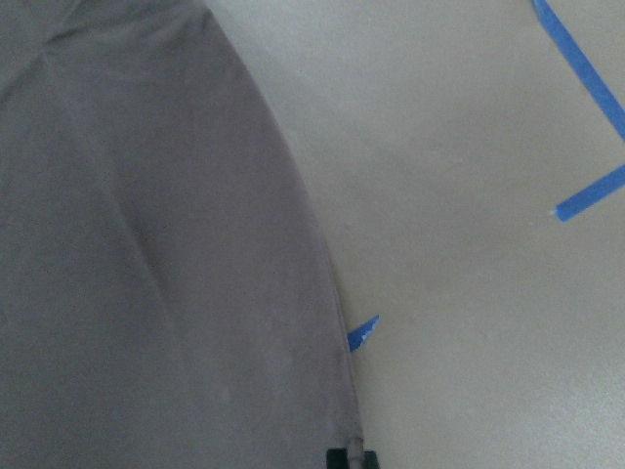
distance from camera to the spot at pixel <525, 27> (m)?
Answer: The depth is 0.268 meters.
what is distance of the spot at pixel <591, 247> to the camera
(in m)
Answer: The spot at pixel <591, 247> sits about 0.254 meters away.
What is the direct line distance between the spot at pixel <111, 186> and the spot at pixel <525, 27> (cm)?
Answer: My estimate is 27.1 centimeters.
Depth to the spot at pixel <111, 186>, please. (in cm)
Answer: I'd estimate 28.6 centimeters.
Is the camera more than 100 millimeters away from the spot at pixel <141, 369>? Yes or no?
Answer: Yes.
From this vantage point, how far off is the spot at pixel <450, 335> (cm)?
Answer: Its depth is about 25.9 centimeters.
